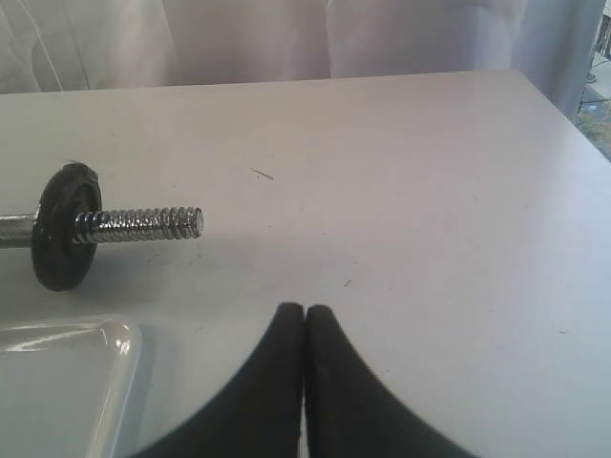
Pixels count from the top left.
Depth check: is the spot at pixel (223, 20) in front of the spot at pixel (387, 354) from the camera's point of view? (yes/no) No.
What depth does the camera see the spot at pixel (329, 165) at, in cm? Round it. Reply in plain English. 52 centimetres or so.
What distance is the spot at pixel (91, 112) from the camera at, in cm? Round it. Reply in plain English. Around 70 centimetres.
